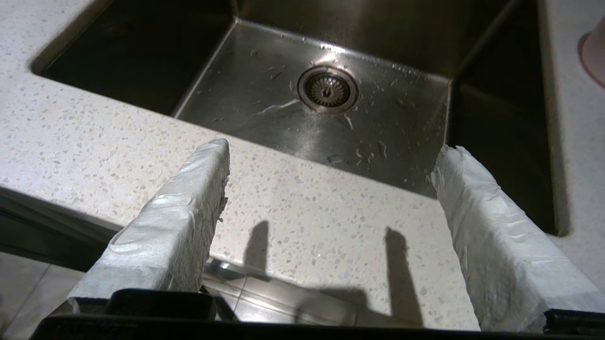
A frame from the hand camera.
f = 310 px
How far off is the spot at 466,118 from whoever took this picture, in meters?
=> Approximately 0.501 meters.
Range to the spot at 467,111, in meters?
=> I'd say 0.509 meters.
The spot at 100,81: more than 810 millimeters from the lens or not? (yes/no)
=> no
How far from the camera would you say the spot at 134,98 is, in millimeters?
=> About 423 millimeters.
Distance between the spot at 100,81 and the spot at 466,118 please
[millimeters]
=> Looks like 531 millimeters.
